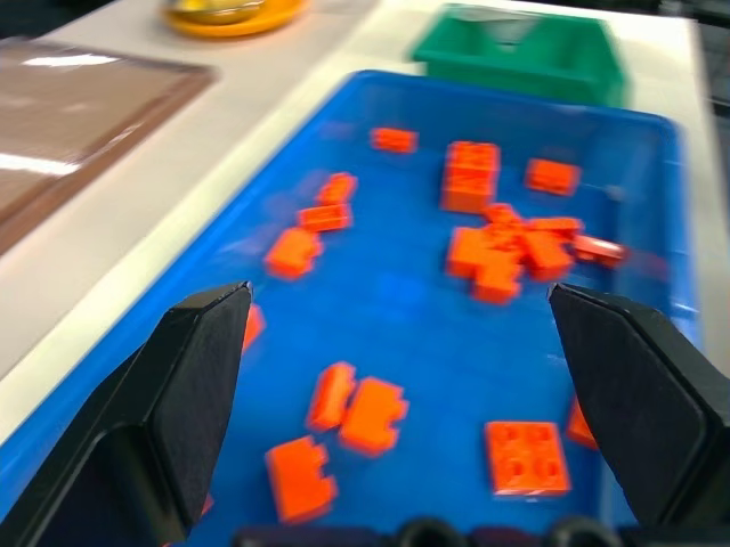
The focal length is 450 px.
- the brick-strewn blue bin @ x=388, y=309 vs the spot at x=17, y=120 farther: The spot at x=17, y=120
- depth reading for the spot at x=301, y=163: 30 cm
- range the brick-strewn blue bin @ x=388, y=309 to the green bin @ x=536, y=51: 31 cm
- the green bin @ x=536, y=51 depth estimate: 42 cm
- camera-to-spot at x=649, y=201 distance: 27 cm
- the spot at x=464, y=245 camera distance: 28 cm
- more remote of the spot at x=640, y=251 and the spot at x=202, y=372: The spot at x=640, y=251
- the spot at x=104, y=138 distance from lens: 38 cm
